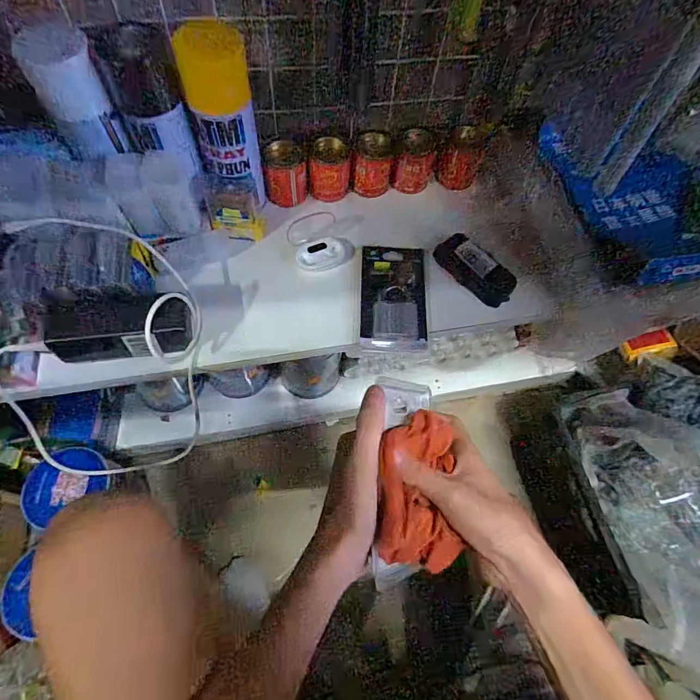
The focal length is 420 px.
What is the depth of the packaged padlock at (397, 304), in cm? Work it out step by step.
Edges: (395, 247), (393, 349)
Real size ~ 12.5 cm
Size in pixels = sqrt((395 - 393)**2 + (349 - 247)**2) = 102 px
Depth = focal length * real size / size in pixels = 420 * 12.5 / 102 = 51.5 cm
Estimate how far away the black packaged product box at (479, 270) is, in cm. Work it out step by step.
Edges: (438, 243), (509, 300)
Real size ~ 11.3 cm
Size in pixels = sqrt((509 - 438)**2 + (300 - 243)**2) = 91 px
Depth = focal length * real size / size in pixels = 420 * 11.3 / 91 = 52.2 cm
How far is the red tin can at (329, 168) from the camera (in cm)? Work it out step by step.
Edges: (329, 135), (329, 202)
Real size ~ 8.8 cm
Size in pixels = 202 - 135 = 67 px
Depth = focal length * real size / size in pixels = 420 * 8.8 / 67 = 55.2 cm
